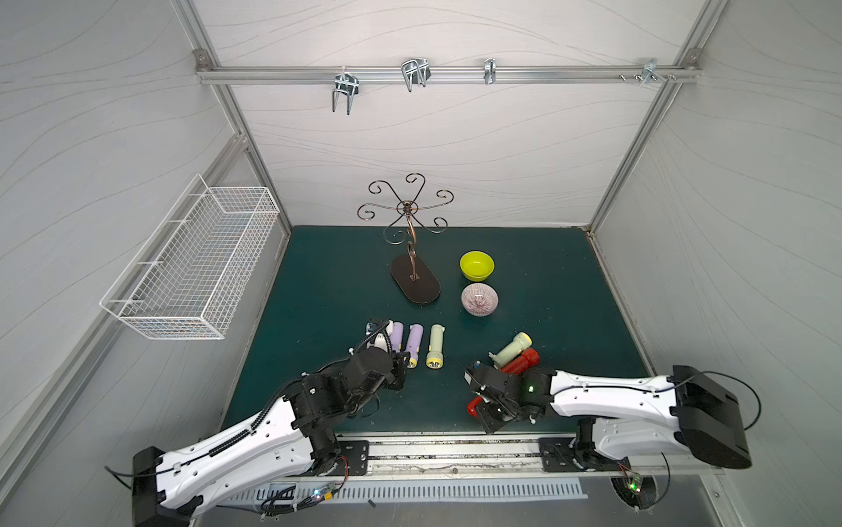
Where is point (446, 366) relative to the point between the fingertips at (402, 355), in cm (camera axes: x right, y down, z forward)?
11.0, 6.7, 12.4
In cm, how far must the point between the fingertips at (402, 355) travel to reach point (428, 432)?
22.4
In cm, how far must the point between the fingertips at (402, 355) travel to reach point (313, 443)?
24.9
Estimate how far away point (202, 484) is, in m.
0.450
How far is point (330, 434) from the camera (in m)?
0.671
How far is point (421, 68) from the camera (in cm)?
77.8
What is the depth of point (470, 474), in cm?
73.2
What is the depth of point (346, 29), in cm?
77.3
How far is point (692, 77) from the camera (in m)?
0.807
